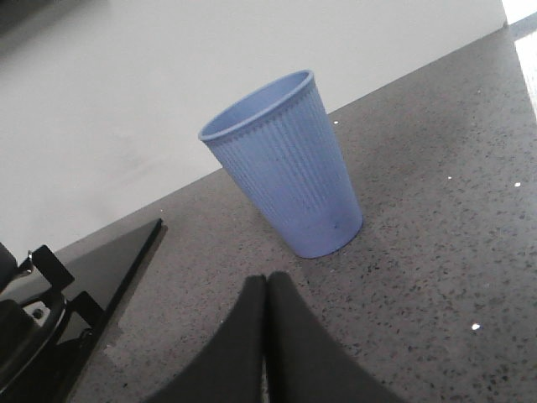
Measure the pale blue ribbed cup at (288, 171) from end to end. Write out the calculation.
Physical span: about 12.3 cm
Edges: (250, 94), (329, 253)
Span in the image = sqrt((329 - 250)^2 + (253 - 94)^2) = 178 px
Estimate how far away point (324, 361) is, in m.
0.071
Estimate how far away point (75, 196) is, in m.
0.609
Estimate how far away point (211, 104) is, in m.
0.548
